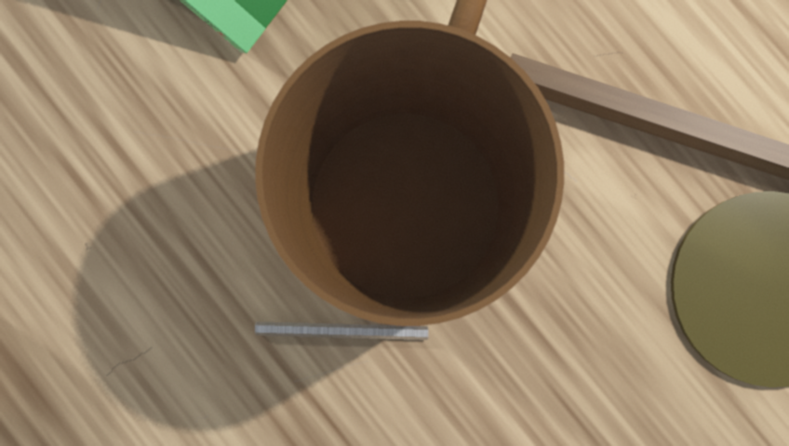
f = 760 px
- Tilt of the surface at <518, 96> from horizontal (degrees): 90 deg
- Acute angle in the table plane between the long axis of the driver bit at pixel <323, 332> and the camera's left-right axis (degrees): 2 deg
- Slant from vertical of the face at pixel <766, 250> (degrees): 90 deg
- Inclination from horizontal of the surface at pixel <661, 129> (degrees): 88 deg
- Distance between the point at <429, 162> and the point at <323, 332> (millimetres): 87mm
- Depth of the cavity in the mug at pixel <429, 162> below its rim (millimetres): 95mm
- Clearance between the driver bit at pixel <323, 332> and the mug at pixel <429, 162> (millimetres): 10mm
